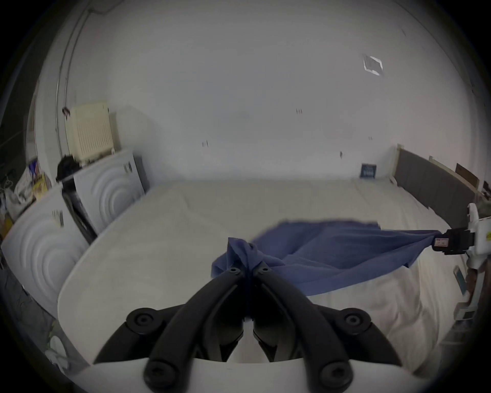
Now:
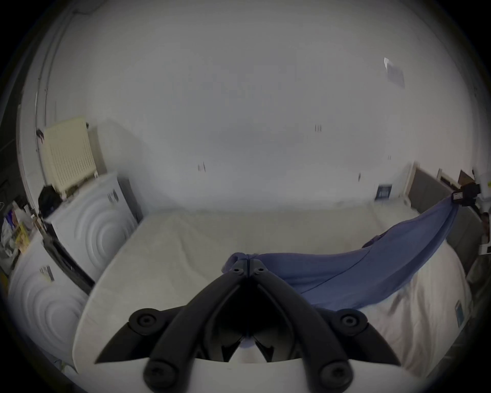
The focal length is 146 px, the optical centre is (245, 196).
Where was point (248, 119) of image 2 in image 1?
[244, 104]
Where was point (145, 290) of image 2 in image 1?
[149, 230]
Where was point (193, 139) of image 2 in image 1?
[199, 119]
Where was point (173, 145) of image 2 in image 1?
[182, 124]
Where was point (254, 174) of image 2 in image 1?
[248, 148]
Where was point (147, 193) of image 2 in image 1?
[155, 168]
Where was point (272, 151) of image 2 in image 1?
[263, 129]
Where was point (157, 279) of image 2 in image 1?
[161, 221]
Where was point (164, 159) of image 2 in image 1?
[173, 136]
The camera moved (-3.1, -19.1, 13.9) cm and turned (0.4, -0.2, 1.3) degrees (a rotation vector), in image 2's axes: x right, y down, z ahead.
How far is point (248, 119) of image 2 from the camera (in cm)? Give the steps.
In image 1: (244, 104)
Lens distortion: too large to triangulate
Estimated depth ≈ 67.0 cm
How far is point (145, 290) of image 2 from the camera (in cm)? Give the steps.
In image 1: (149, 230)
Lens distortion: too large to triangulate
Estimated depth ≈ 38.4 cm
